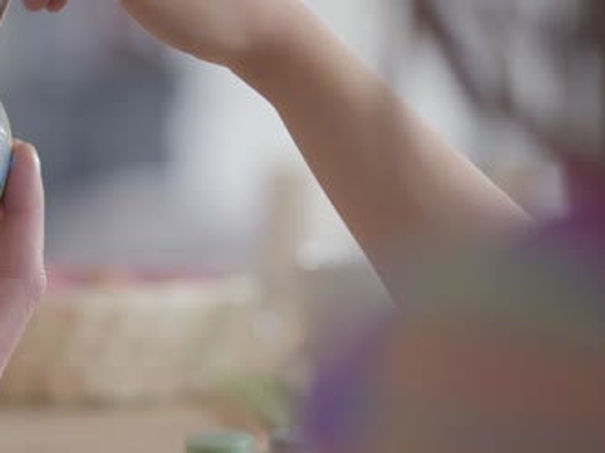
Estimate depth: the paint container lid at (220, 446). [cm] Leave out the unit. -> 74.6
